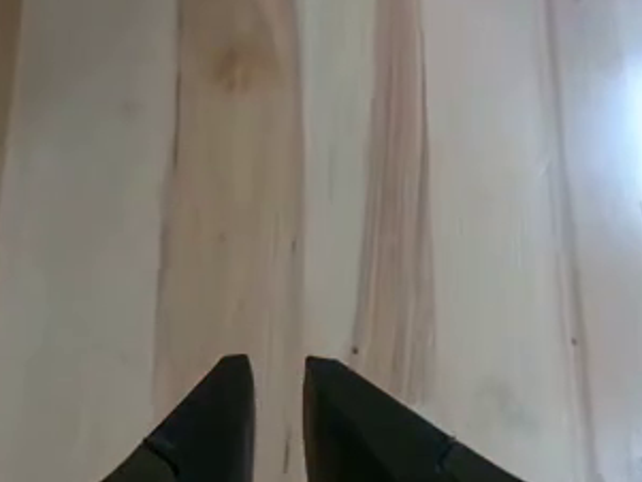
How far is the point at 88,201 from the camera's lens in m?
0.186

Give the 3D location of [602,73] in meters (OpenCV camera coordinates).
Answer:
(0.106, -0.063, 0.284)

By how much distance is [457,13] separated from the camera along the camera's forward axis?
261mm

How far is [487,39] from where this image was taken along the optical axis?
0.865ft

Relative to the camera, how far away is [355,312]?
212 mm

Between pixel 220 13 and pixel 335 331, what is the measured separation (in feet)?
0.345

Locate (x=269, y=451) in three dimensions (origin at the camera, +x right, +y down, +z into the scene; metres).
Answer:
(-0.014, 0.058, 0.189)

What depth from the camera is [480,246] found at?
238mm

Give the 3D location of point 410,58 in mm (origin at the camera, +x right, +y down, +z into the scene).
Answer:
(29, -62, 246)

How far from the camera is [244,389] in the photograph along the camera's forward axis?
90 mm

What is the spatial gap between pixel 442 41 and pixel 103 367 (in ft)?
0.533

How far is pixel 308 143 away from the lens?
0.221m

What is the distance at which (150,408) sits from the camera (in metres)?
0.179

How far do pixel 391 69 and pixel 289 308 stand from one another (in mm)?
92

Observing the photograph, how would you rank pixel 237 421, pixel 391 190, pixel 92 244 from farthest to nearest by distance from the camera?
1. pixel 391 190
2. pixel 92 244
3. pixel 237 421

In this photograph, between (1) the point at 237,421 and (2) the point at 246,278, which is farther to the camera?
(2) the point at 246,278

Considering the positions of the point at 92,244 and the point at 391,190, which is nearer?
the point at 92,244

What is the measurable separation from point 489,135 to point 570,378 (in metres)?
0.086

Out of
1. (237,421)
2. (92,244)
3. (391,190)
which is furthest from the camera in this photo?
(391,190)

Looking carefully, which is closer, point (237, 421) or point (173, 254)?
point (237, 421)

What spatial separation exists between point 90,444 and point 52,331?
0.031 m

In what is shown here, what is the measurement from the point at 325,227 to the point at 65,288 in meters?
0.080

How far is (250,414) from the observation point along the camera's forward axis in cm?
8.4
